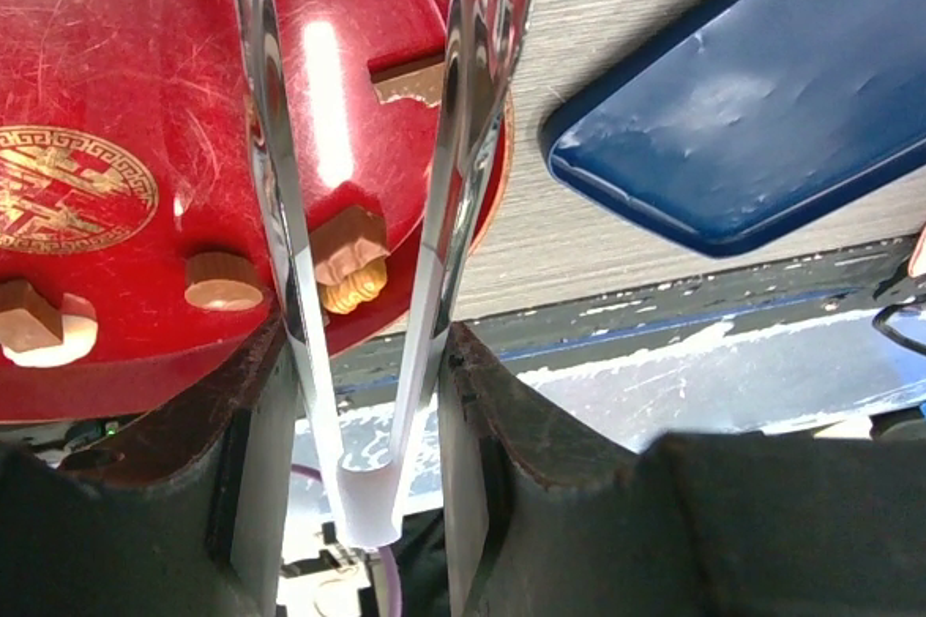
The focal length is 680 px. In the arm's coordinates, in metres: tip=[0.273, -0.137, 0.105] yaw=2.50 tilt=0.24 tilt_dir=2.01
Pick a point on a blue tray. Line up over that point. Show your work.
Blue tray: at (854, 60)
Going straight down, the gripper lands at: (301, 56)
Gap right in the image: about 0.200 m
Gap up in the image: about -0.035 m
Image right, in the arm's axes = (cos(yaw), sin(yaw)) = (cos(2.50), sin(2.50)) = (-0.801, 0.598)
Image up, in the arm's axes = (-sin(yaw), cos(yaw)) = (-0.598, -0.801)
Move = gap right * image right + gap up * image up = 0.200 * (-0.801, 0.598) + (-0.035) * (-0.598, -0.801) = (-0.139, 0.148) m
New position = tip + move = (0.273, -0.137) + (-0.139, 0.148) = (0.134, 0.011) m
Length of the move = sqrt((-0.139)^2 + 0.148^2) = 0.203 m
Lined up to begin with (within 0.02 m)? 0.203 >= 0.02, so no
